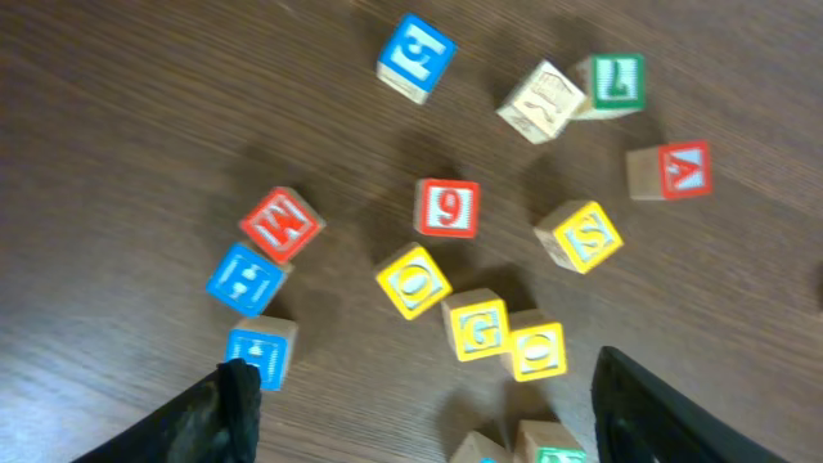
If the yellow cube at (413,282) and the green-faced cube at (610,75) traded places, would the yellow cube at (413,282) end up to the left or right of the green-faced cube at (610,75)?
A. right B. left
A
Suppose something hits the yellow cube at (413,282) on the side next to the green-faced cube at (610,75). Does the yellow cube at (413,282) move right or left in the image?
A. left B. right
A
